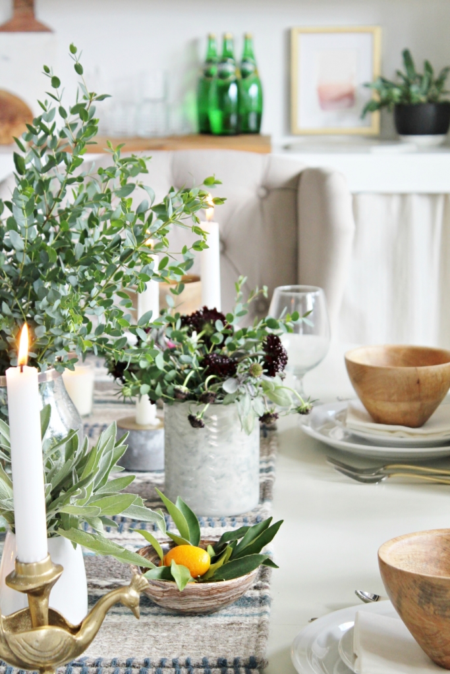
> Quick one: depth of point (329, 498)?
1.42 metres from the camera.
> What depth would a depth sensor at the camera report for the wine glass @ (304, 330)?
Maybe 1.62 metres.
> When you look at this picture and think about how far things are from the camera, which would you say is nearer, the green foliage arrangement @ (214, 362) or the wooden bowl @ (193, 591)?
The wooden bowl is closer to the camera.
